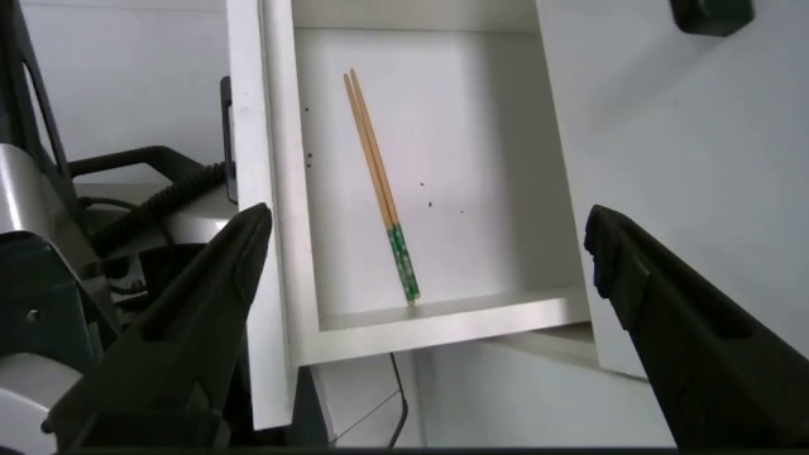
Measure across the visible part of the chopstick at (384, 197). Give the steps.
Actual span: about 22.7 cm
Edges: (351, 79), (414, 300)
Span in the image = sqrt((414 - 351)^2 + (300 - 79)^2) = 230 px
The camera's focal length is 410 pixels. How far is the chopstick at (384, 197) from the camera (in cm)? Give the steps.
Distance from the camera = focal length * actual span / span in the image = 410 * 22.7 / 230 = 40.5 cm
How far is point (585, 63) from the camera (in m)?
0.217
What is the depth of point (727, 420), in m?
0.067
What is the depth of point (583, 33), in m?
0.216
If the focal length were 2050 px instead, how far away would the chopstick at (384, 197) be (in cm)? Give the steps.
Distance from the camera = focal length * actual span / span in the image = 2050 * 22.7 / 230 = 202.3 cm
